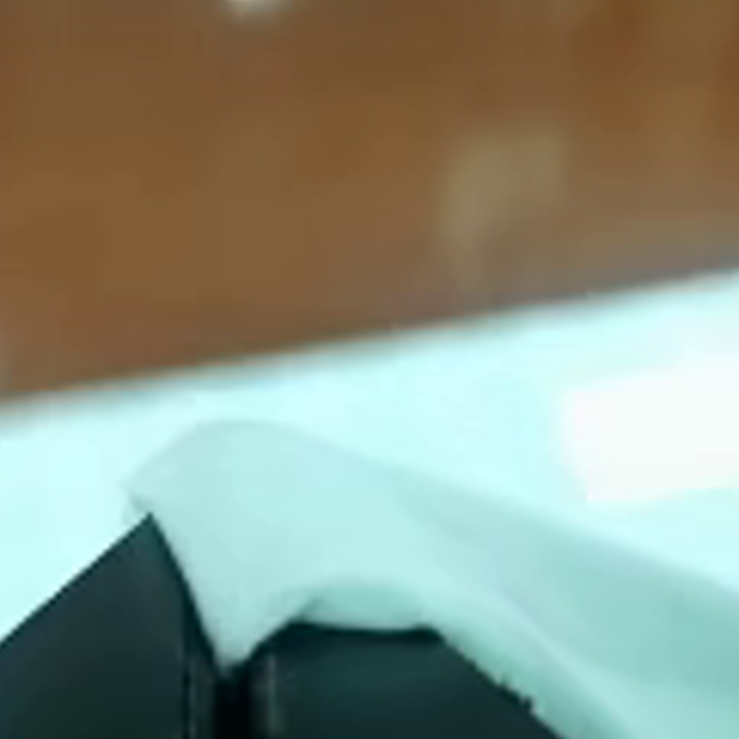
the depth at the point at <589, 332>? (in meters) 0.94 metres
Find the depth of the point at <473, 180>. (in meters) 1.34 metres
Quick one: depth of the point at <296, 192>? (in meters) 1.32 metres
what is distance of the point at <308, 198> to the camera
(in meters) 1.31 metres
